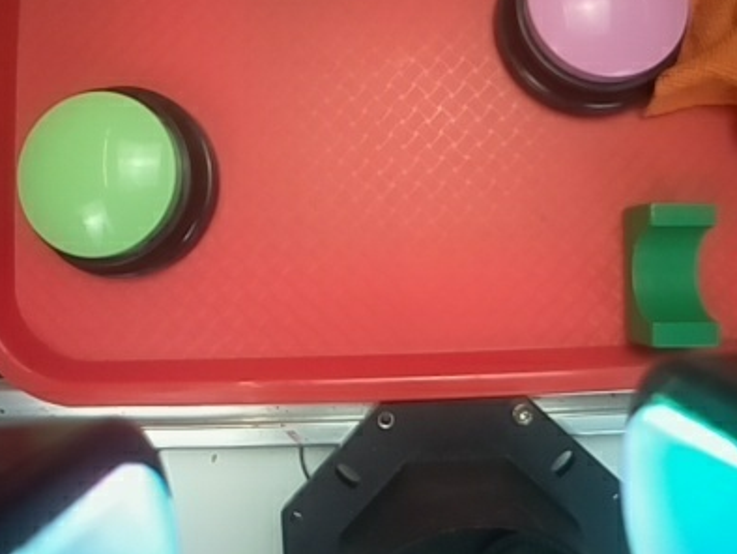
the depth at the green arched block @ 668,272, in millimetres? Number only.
263
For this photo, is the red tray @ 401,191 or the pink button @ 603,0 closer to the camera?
pink button
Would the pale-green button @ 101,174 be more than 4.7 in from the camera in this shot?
yes
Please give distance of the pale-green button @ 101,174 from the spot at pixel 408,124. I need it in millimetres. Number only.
134
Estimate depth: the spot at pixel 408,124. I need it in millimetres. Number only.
283
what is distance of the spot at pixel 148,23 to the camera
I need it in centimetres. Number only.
28.8
